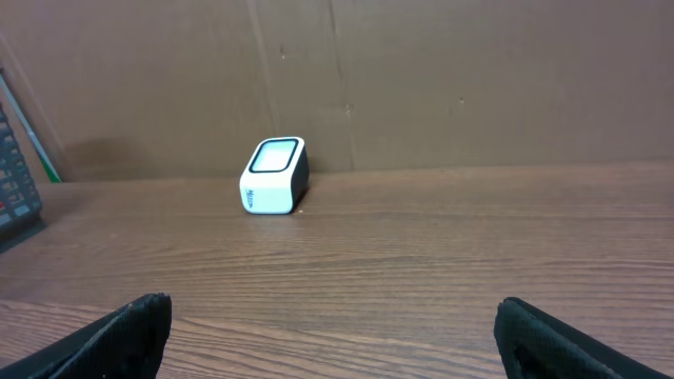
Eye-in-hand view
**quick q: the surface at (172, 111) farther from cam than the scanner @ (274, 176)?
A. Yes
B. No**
A

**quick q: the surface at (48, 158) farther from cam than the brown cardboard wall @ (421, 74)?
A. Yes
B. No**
A

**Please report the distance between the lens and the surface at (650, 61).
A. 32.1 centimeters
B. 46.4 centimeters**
B

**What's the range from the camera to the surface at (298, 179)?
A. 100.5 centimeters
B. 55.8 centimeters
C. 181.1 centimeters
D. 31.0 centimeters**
B

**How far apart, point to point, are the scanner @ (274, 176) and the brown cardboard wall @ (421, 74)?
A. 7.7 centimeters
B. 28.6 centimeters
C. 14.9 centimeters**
B

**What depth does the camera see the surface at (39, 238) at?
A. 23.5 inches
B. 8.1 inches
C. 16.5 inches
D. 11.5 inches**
A

